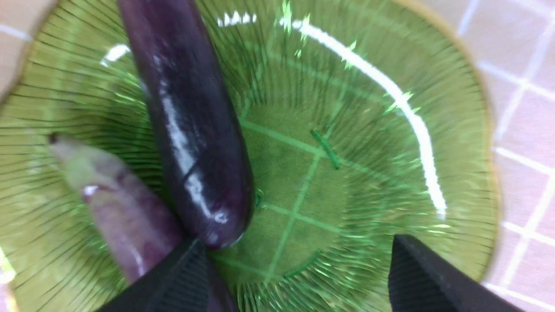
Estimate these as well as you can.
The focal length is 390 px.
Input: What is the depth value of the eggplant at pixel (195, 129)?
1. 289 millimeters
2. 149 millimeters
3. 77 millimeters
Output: 2. 149 millimeters
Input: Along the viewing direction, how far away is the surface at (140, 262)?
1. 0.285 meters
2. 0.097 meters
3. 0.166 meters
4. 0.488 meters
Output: 3. 0.166 meters
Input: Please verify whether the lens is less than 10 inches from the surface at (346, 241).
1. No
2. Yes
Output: 2. Yes
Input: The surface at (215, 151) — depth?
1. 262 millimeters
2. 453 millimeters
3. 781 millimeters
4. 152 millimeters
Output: 4. 152 millimeters
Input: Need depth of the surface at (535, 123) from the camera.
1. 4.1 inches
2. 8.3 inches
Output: 2. 8.3 inches
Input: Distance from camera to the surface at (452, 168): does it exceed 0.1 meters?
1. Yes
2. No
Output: 1. Yes
